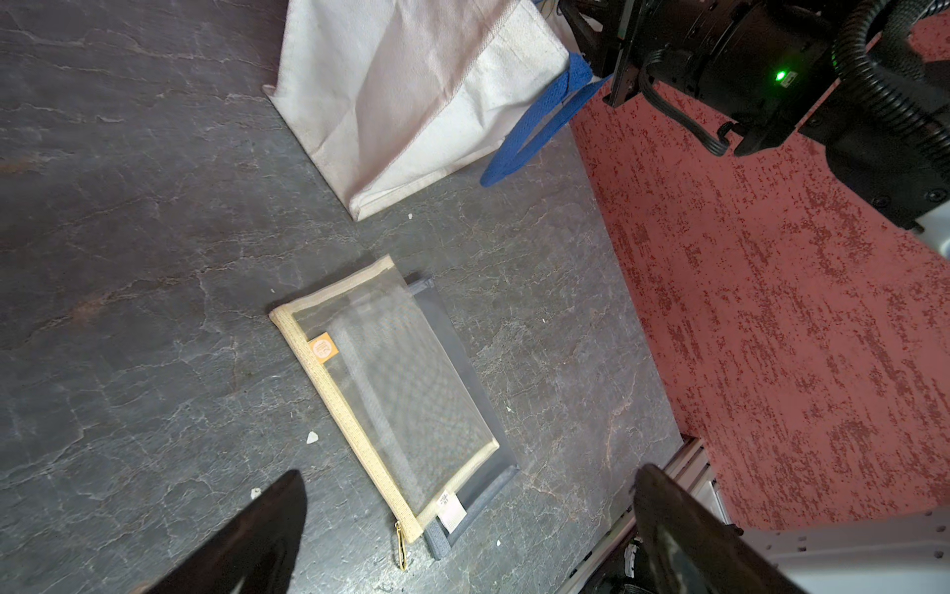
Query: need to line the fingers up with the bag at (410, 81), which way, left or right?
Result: I'd say left.
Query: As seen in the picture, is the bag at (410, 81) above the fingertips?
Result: Yes.
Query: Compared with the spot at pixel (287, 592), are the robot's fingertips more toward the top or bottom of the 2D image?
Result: The robot's fingertips are nearer the top of the 2D image than the spot at pixel (287, 592).
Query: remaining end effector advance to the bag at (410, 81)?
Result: Looks like 0.234 m.
